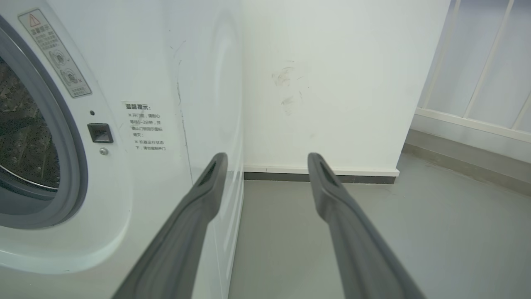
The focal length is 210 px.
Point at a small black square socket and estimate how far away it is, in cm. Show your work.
Position in the image: (100, 133)
Edges: (97, 123), (103, 143)
Apparent span = √((103 − 97)² + (143 − 123)²) = 21 px
Real span ≈ 2.3 cm
Depth = focal length × real span ÷ apparent span = 210 × 2.3 ÷ 21 = 23.0 cm
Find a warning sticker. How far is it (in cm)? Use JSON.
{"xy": [54, 52], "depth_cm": 18.3}
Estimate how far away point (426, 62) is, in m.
0.74
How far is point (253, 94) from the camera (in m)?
0.81
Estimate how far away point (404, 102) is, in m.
0.80
